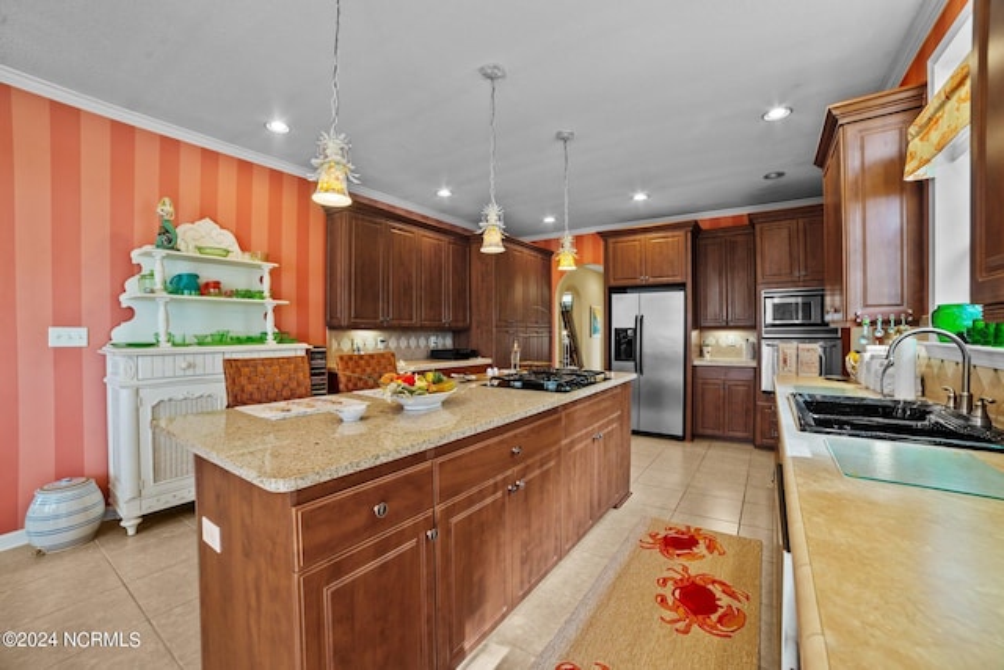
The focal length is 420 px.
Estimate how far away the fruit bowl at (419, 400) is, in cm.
174.6
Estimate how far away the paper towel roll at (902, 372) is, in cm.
195.7
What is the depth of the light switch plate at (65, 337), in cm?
271.5
